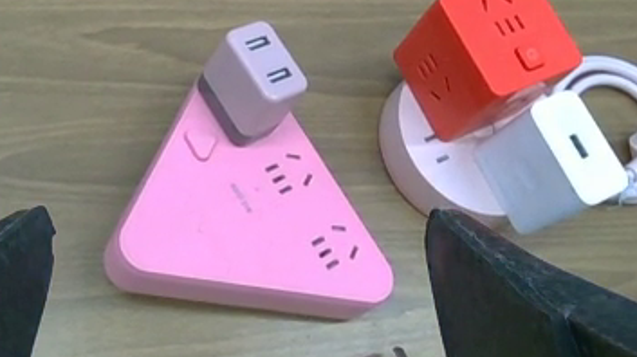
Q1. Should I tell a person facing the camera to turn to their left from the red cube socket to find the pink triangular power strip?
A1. no

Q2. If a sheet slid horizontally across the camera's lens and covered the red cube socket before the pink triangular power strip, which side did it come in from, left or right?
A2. right

